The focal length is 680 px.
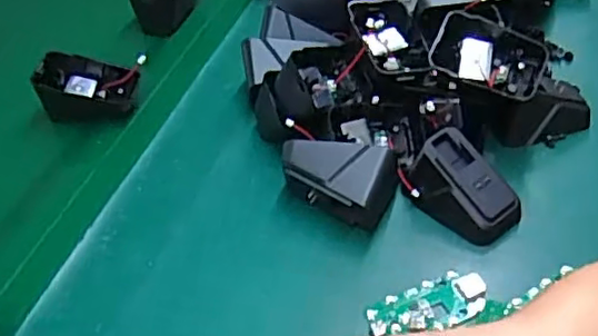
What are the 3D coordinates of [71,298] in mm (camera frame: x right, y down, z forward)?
(-122, 70, 382)

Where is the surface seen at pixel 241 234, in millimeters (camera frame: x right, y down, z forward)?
(-34, 40, 415)

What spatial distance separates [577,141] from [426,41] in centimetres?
12.3

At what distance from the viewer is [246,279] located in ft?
1.27

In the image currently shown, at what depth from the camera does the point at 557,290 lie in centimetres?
26.2

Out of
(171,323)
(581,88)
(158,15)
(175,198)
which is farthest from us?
(158,15)

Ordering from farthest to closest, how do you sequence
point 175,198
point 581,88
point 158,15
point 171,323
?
point 158,15 > point 581,88 > point 175,198 > point 171,323

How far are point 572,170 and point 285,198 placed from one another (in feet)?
0.61

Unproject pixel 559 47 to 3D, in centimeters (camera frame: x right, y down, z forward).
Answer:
(21.0, -9.7, 53.0)

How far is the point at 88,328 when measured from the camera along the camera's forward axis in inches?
14.35

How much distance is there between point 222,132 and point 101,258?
125 mm

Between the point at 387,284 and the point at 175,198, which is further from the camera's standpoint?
the point at 175,198

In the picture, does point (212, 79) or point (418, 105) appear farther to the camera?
point (212, 79)

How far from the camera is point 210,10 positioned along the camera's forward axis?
0.62m

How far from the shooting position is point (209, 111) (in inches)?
19.93

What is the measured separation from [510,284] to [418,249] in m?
0.06

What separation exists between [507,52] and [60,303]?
309 mm

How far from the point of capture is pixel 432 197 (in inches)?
15.89

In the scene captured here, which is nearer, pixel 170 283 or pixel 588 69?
pixel 170 283

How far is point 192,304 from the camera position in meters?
0.38

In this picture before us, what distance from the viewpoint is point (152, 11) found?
58.6 cm

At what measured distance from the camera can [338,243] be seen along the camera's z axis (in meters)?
0.40

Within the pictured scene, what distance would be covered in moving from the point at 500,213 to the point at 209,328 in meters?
0.17
